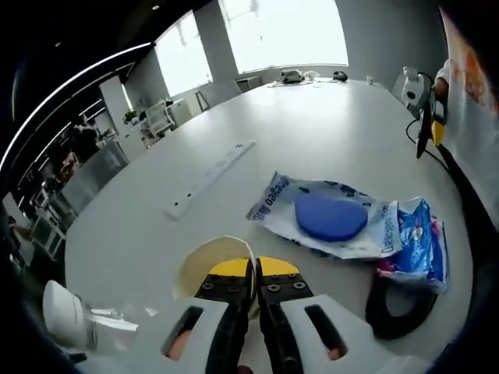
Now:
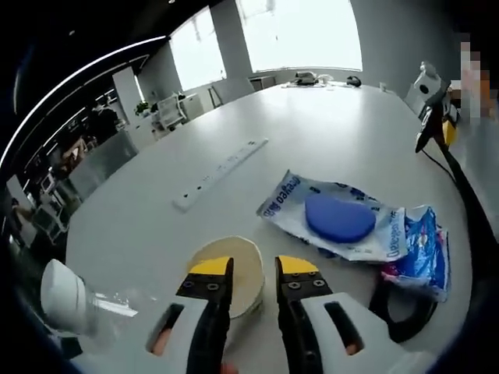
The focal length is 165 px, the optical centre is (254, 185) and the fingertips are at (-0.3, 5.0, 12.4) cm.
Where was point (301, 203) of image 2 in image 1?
[290, 204]
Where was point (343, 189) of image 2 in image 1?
[333, 187]
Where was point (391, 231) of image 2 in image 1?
[384, 226]
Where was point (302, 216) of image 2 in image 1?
[292, 217]
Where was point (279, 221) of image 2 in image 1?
[269, 224]
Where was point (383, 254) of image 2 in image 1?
[378, 250]
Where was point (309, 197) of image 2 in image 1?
[298, 197]
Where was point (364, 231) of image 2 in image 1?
[356, 227]
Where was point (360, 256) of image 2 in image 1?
[354, 254]
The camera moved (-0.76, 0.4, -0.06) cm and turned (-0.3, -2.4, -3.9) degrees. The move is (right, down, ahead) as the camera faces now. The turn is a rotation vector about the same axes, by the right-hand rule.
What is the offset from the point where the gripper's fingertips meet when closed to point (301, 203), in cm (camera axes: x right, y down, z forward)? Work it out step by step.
Match in image 1: (290, 204)
Lens distortion: small
Without the rotation = (290, 204) rotated by (0.3, 2.4, 3.9) degrees = (296, 206)
Parallax in x = 296 - 301 = -5 px, too small to triangulate
Estimated depth ≈ 24.0 cm
Right of the camera ≈ 7.1 cm
Down from the camera ≈ 2.8 cm
From the fingertips = (right, down, depth) - fingertips = (7.1, 2.8, 24.0) - (-0.3, 5.0, 12.4) = (7.4, -2.2, 11.6) cm
Between the fingers? no
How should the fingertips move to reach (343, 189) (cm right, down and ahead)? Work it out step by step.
Match in image 1: (333, 187)
Lens distortion: small
Without the rotation = (333, 187) rotated by (0.3, 2.4, 3.9) degrees = (341, 192)
Parallax in y = 192 - 189 = 3 px, too small to triangulate
Estimated depth ≈ 24.0 cm
Right of the camera ≈ 14.4 cm
Down from the camera ≈ 0.7 cm
From the fingertips = (right, down, depth) - fingertips = (14.4, 0.7, 24.0) - (-0.3, 5.0, 12.4) = (14.7, -4.3, 11.6) cm
Between the fingers? no
